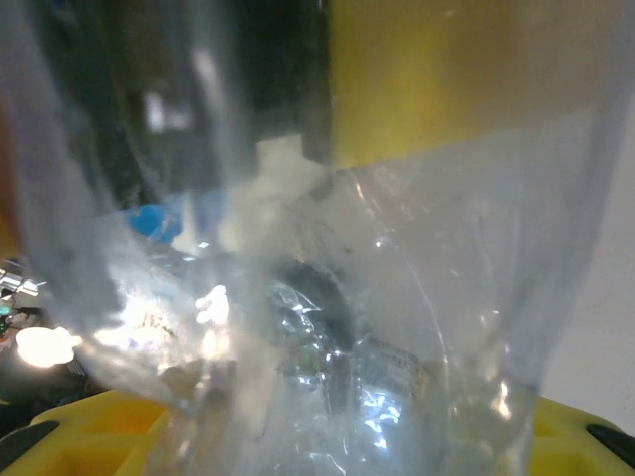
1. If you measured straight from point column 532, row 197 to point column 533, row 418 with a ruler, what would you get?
202 millimetres
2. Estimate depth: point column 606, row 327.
291 millimetres
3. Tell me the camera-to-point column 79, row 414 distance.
66 millimetres
